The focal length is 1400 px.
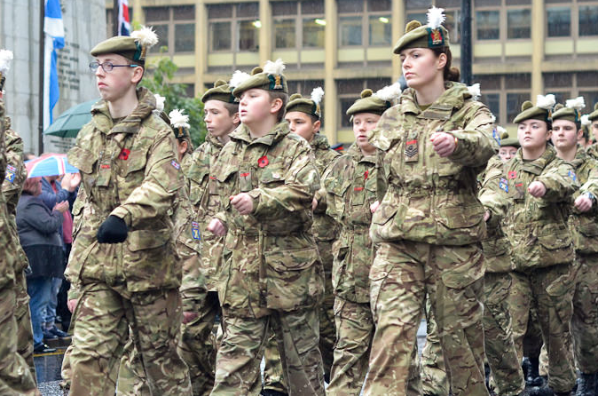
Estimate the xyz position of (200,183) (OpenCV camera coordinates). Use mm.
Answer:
(-713, -105, 10087)

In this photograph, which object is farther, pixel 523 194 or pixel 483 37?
pixel 483 37

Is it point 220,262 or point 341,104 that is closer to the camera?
point 220,262

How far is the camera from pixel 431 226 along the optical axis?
7082 mm

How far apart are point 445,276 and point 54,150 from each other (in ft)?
56.0

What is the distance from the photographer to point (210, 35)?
55337mm

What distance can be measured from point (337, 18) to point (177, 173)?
46808 millimetres

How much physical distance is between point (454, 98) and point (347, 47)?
152 feet

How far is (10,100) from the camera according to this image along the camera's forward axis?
22.6 m

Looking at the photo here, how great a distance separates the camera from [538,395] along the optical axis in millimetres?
10327

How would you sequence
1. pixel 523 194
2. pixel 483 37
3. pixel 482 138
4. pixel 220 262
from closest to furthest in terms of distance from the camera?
pixel 482 138
pixel 220 262
pixel 523 194
pixel 483 37

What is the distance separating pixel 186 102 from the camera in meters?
36.9

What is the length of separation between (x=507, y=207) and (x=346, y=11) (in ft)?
147

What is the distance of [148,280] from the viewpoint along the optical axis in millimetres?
6908

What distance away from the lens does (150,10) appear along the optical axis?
5584 cm

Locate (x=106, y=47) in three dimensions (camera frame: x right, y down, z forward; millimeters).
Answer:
(-987, -773, 7196)

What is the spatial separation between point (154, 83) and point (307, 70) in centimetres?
1932

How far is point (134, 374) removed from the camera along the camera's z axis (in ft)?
26.7

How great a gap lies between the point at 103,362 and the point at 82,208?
106 cm

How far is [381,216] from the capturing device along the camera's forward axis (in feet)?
23.9

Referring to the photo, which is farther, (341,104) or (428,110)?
(341,104)

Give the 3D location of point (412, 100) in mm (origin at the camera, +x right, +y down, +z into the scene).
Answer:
(599, -515, 7435)

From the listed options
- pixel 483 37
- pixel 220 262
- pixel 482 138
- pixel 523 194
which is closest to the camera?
pixel 482 138
